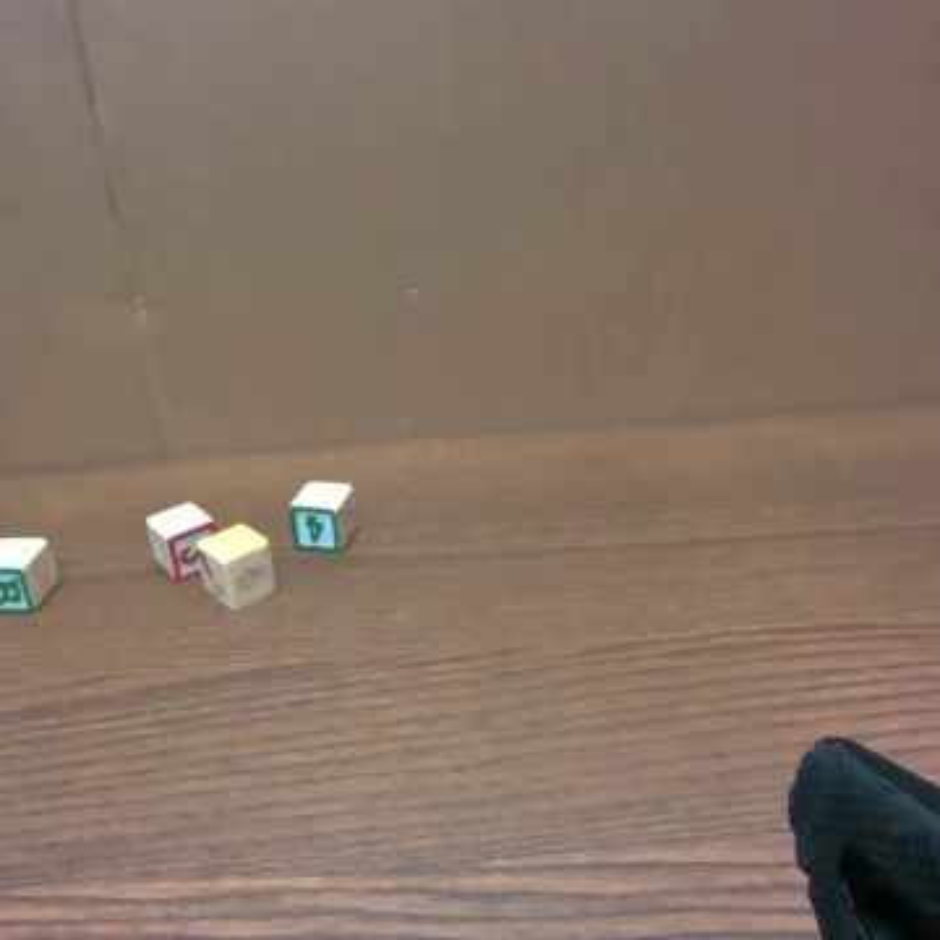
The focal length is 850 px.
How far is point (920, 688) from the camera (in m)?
0.359
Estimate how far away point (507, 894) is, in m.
0.287
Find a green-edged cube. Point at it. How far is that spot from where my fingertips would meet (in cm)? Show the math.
Where the fingertips would meet: pixel (387, 777), depth ~ 9.5 cm
Green-edged cube: pixel (325, 505), depth ~ 49.0 cm
Forward = object depth - fingertip depth = 49.0 - 9.5 = 39.5 cm
Right of the fingertips ~ -3.7 cm
Down from the fingertips ~ -1.2 cm
Total distance = sqrt(forward**2 + right**2 + down**2) = sqrt(39.5**2 + (-3.7)**2 + (-1.2)**2) = 39.7 cm
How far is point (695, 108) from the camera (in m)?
0.538
